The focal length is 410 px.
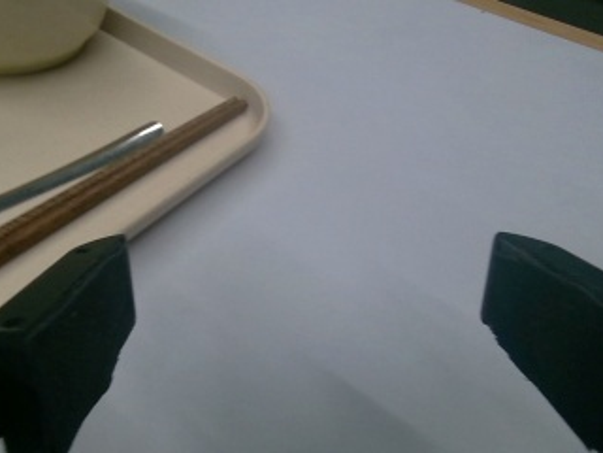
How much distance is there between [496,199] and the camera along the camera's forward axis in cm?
19.2

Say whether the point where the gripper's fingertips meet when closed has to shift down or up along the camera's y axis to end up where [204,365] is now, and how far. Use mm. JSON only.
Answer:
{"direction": "down", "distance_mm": 36}

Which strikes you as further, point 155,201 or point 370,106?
point 370,106

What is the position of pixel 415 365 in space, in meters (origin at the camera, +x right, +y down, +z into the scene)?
(0.037, 0.045, 0.135)

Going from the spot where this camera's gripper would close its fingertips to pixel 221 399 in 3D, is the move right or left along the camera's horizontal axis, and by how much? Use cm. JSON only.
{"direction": "left", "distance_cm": 2.4}

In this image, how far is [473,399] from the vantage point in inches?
5.11

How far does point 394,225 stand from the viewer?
172 mm

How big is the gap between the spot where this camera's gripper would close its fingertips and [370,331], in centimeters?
4.6

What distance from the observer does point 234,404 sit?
0.387ft

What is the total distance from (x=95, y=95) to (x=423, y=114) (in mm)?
170

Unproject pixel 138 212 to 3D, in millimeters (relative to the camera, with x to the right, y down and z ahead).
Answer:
(-63, -5, 154)

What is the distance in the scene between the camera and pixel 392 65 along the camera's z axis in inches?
10.20

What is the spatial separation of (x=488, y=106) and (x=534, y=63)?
7.9 centimetres

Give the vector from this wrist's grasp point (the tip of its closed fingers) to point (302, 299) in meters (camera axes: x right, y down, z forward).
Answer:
(-0.001, 0.019, 0.031)

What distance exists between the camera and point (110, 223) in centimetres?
14.8

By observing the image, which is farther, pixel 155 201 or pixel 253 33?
pixel 253 33

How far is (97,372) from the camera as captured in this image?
0.07m

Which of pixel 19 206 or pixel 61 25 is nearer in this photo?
pixel 19 206

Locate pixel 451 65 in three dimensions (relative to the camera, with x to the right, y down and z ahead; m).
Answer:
(0.095, -0.104, 0.269)

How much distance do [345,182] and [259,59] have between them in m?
0.11

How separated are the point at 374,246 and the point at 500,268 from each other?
0.07 metres

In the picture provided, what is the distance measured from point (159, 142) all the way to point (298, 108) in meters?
0.08

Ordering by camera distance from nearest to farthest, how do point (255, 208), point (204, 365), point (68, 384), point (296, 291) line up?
point (68, 384) → point (204, 365) → point (296, 291) → point (255, 208)

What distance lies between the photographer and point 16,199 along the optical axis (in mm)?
148

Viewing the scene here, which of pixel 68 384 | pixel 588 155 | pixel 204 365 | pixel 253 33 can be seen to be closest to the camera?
pixel 68 384

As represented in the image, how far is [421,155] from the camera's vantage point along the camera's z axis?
0.20 meters

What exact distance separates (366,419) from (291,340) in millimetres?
32
